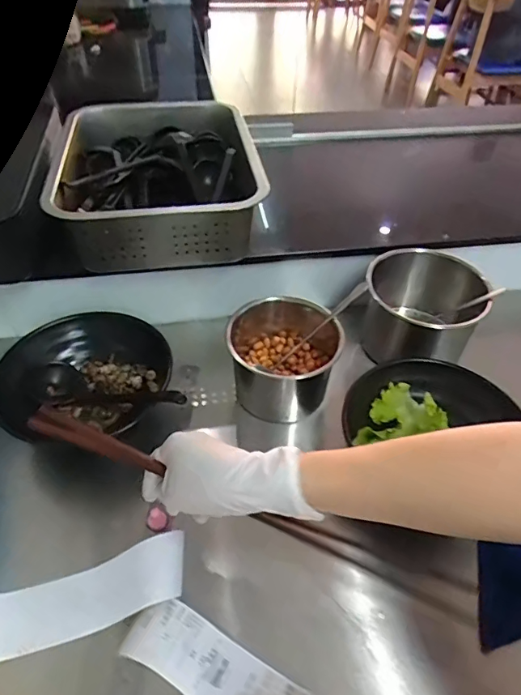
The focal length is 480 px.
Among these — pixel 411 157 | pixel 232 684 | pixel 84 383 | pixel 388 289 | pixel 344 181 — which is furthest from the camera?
pixel 344 181

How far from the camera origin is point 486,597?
426 millimetres

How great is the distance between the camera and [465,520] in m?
0.318

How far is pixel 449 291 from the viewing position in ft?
2.217

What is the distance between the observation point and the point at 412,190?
1.167m

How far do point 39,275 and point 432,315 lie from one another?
21.45 inches

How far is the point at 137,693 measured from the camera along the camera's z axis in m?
0.391

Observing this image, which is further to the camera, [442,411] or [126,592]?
[442,411]

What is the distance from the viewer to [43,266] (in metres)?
0.579

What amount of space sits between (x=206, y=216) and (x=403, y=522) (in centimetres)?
38.4

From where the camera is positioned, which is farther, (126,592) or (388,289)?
(388,289)

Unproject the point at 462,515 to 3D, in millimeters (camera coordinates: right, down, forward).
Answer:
(135, 112, 317)

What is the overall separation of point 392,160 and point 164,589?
0.942m

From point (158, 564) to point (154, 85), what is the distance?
1.699m

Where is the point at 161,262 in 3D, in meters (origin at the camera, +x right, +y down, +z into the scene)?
(-0.124, -0.107, 0.593)

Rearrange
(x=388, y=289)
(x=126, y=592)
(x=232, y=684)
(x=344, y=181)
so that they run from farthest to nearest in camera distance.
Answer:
(x=344, y=181), (x=388, y=289), (x=126, y=592), (x=232, y=684)

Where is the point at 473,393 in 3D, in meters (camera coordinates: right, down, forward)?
(0.243, 0.052, 0.543)

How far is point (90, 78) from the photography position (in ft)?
4.450

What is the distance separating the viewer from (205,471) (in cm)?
36.3

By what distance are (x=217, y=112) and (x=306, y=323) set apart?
0.368m

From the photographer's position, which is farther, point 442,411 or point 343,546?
point 442,411

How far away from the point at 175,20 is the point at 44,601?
181.5 cm

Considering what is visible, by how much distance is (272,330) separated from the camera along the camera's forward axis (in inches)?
25.15
